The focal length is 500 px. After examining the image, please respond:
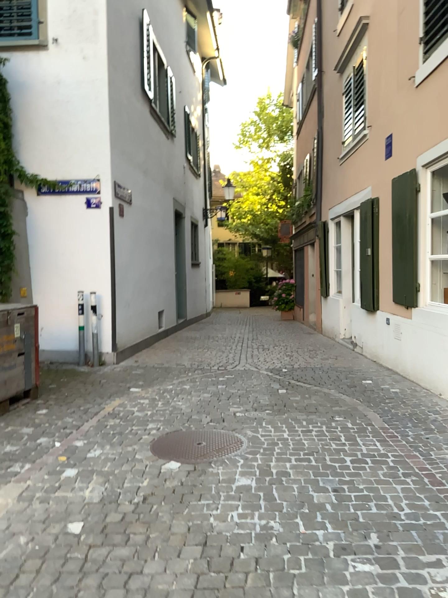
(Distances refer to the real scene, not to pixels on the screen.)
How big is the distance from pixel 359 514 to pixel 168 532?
966 millimetres

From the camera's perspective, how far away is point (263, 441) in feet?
12.1

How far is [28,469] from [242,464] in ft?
4.63

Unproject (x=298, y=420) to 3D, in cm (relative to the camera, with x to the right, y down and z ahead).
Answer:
(64, 108, 422)

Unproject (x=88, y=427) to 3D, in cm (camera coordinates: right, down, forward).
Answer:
(-110, 111, 410)

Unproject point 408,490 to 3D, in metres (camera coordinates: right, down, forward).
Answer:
(1.04, 1.11, 2.82)

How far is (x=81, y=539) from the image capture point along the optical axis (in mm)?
2408

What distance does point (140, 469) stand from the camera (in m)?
3.22

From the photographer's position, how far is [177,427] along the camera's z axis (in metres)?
4.07

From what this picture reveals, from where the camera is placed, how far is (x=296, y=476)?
120 inches

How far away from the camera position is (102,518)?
2607 millimetres

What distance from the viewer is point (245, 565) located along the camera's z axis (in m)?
2.13

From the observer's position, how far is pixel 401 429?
3.92 metres

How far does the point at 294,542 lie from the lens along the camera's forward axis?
2287 mm

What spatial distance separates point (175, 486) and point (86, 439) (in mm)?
1154
